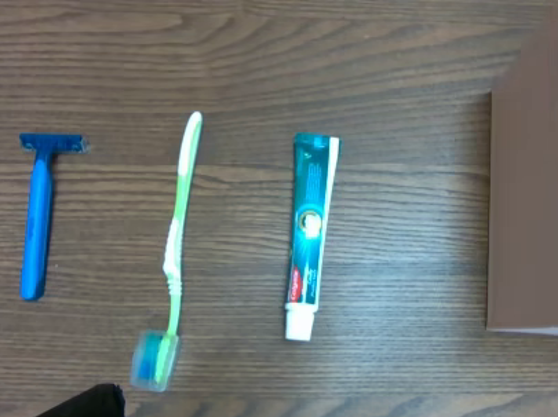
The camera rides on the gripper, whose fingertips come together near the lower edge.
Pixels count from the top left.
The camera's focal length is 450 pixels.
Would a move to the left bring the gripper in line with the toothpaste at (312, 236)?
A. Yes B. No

A.

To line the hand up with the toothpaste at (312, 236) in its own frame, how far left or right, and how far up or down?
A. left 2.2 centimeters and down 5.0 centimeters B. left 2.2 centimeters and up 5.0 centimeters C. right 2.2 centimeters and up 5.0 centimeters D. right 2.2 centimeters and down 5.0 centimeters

A.

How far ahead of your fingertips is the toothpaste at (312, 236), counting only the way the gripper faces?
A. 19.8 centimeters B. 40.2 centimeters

A.

